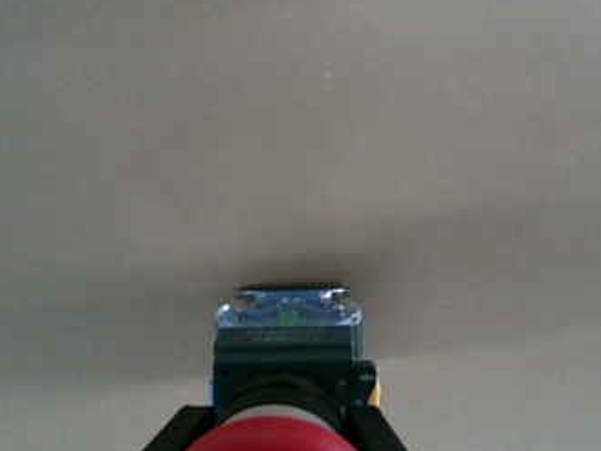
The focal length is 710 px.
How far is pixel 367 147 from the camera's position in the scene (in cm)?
17.9

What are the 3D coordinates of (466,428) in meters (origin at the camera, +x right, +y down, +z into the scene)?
(0.052, 0.063, 0.227)

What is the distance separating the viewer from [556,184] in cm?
18.7

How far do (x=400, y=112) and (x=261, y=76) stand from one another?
3.6 centimetres

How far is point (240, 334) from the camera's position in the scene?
0.17m

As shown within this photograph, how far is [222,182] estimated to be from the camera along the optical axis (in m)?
0.18

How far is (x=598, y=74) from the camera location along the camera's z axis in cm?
17.2

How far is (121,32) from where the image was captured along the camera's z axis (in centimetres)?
16.2

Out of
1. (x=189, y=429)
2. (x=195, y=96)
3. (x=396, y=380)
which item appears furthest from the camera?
(x=396, y=380)

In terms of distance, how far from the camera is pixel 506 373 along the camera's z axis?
0.712 ft

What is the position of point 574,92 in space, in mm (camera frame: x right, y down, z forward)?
(69, -34, 175)

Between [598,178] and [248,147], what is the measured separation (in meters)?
0.09

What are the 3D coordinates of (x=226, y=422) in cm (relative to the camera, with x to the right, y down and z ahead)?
(-1.4, 3.7, 13.7)

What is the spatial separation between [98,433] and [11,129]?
0.10 metres

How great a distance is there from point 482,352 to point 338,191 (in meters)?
0.07

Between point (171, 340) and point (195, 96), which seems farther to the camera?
point (171, 340)

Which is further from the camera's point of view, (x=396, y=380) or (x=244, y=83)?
(x=396, y=380)

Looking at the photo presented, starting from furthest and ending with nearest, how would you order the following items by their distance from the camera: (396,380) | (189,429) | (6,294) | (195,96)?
(396,380)
(6,294)
(195,96)
(189,429)

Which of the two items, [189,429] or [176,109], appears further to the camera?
[176,109]

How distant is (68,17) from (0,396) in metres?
0.11

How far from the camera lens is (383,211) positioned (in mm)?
188

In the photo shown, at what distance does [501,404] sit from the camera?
0.730ft
